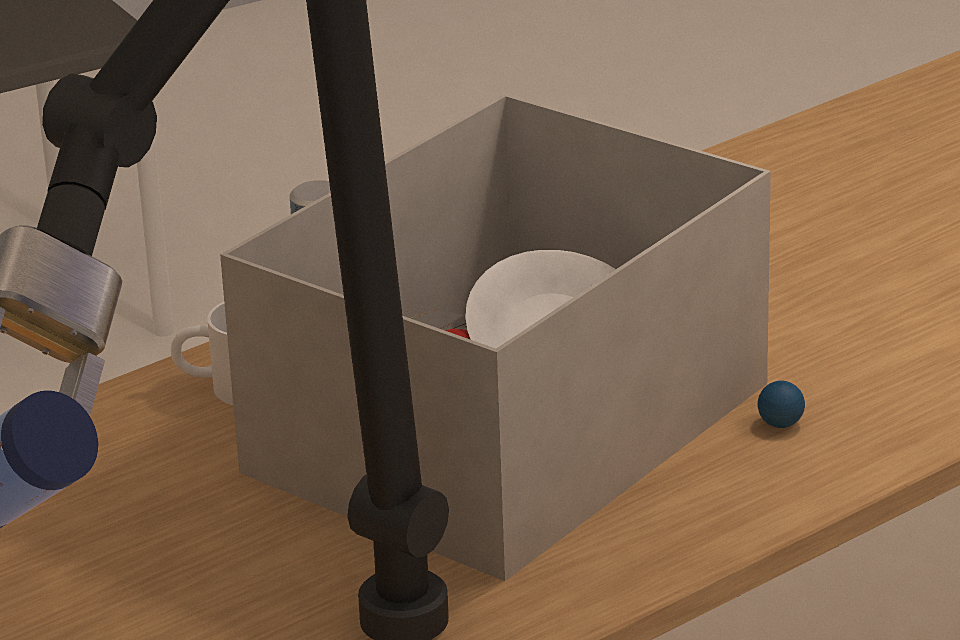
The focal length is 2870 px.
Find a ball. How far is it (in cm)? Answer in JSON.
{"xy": [781, 404], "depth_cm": 257.2}
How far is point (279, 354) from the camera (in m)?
2.461
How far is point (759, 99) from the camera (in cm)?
473.5
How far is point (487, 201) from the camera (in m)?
2.747
